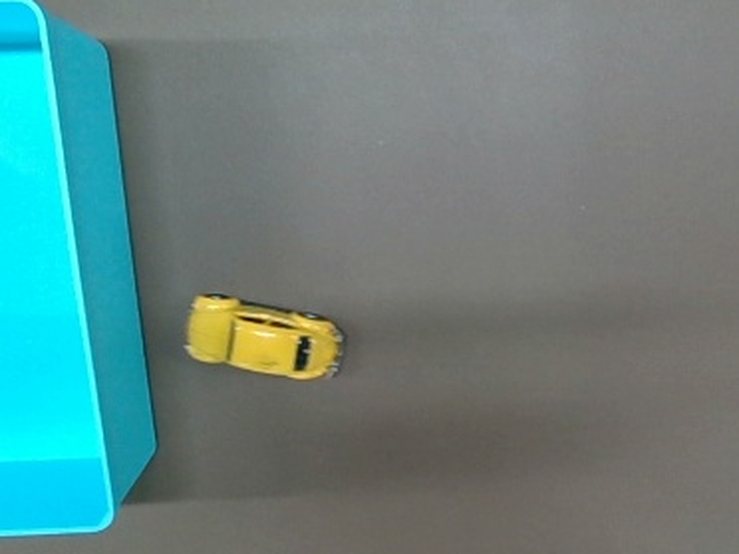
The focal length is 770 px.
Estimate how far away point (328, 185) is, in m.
0.54
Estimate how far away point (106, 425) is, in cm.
46.5
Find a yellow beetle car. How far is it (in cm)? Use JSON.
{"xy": [298, 344], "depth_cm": 53.9}
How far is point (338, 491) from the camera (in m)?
0.59
